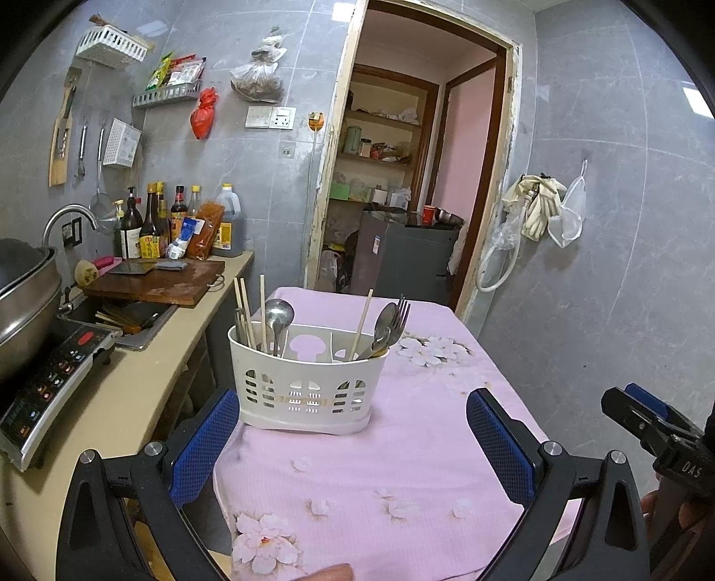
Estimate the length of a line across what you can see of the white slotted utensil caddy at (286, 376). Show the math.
Real size ≈ 17.3 cm
Opposite edges: (234, 372), (377, 384)
Size in pixels = √((377 - 234)² + (384 - 372)²) = 144 px
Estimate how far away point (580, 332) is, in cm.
68.2
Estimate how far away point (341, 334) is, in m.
0.353
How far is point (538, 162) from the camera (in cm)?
84.2
